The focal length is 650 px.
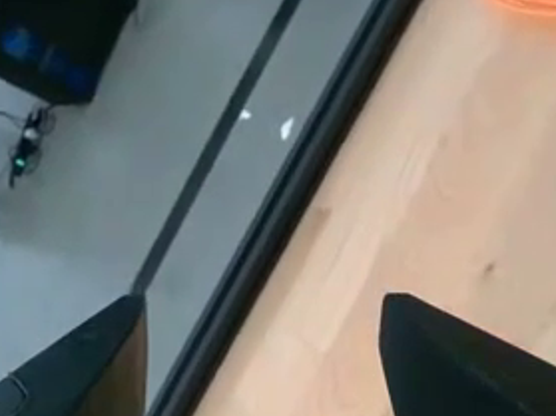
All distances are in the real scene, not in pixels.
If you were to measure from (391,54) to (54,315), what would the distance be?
1882 millimetres

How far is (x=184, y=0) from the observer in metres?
2.15

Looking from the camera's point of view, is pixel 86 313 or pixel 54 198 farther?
pixel 54 198

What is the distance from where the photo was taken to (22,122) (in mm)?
2581

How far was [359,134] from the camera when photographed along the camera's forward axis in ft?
1.36

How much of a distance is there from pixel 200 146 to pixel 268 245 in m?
1.47

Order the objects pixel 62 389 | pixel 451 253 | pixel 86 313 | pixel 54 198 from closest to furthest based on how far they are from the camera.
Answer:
pixel 62 389 → pixel 451 253 → pixel 86 313 → pixel 54 198

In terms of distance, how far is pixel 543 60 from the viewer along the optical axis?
13.91 inches

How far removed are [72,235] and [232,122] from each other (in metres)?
0.74

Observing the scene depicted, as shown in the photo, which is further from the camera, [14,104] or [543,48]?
[14,104]

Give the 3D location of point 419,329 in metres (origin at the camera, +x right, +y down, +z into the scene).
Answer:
(0.020, 0.017, 0.094)

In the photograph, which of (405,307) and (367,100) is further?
(367,100)

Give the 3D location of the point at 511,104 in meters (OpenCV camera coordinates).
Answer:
(0.121, -0.054, 0.356)

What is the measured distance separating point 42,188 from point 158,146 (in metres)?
0.65

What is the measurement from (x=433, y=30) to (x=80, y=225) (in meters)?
1.90

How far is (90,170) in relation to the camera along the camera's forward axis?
2.20m

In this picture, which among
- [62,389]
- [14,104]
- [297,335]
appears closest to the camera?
[62,389]

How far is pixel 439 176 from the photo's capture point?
368 millimetres

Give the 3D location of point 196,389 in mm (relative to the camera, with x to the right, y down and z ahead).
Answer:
(-54, 120, 421)

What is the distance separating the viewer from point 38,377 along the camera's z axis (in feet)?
0.23

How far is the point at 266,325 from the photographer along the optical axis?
40.8cm

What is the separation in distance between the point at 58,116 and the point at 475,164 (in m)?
2.35

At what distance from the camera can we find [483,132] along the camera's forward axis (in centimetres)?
36.0
